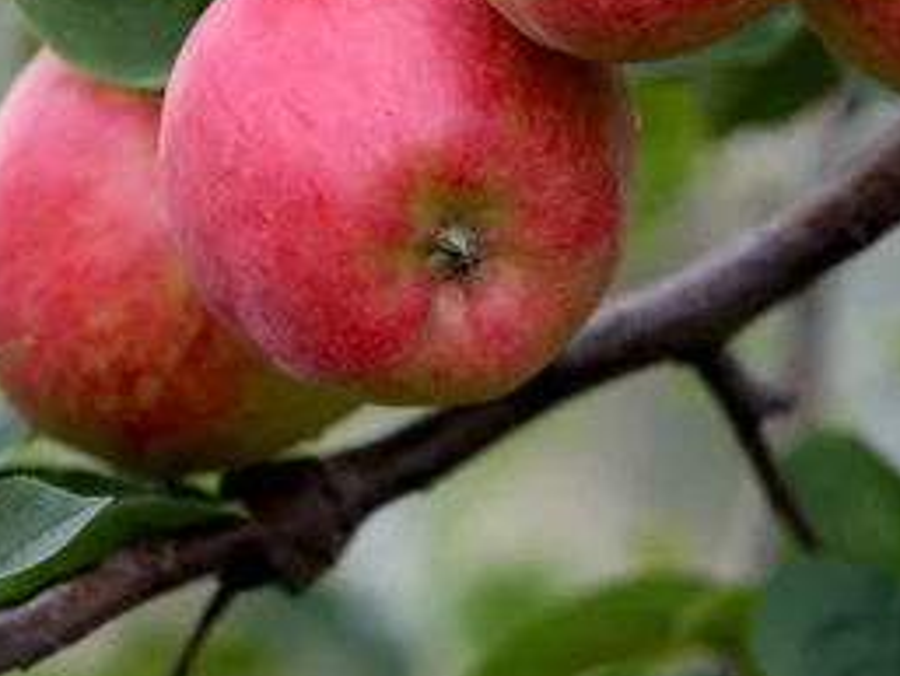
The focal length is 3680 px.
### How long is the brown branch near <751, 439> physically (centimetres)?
4.4 centimetres

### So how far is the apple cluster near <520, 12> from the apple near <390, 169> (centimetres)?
3.2 centimetres

